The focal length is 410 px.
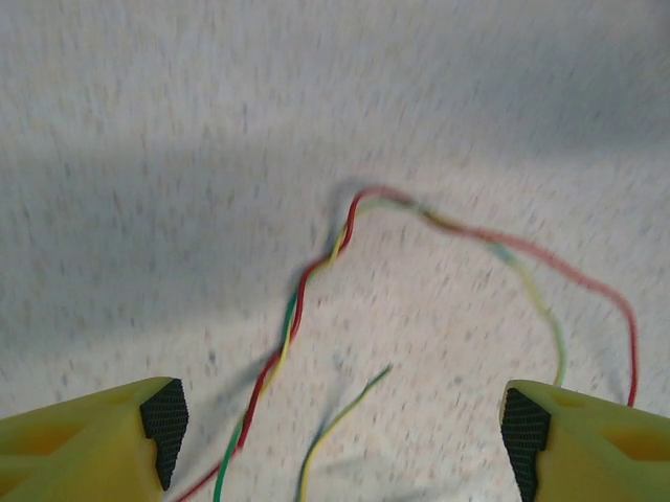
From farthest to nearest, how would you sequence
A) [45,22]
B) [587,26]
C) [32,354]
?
[587,26] > [45,22] > [32,354]

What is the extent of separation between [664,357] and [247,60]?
0.337 meters

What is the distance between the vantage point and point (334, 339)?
219 mm

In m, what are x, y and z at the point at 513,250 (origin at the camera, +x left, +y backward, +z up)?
(-0.116, -0.265, 0.000)

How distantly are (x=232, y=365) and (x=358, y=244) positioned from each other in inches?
3.75

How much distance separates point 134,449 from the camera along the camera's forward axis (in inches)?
2.92

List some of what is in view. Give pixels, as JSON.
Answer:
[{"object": "cables", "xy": [296, 303]}]

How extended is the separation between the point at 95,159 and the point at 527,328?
0.265 meters

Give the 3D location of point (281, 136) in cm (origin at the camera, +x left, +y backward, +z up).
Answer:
(3.2, -24.2, 6.8)

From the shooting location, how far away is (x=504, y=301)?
0.253 metres

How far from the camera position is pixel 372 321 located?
0.745 ft

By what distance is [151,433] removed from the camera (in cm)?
8.0

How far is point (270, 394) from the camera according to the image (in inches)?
8.00

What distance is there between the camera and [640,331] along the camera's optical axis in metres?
0.275

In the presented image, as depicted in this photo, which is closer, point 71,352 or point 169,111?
point 71,352

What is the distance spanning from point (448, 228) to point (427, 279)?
0.038 m

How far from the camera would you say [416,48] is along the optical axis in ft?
0.945

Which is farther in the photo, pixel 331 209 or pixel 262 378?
pixel 331 209
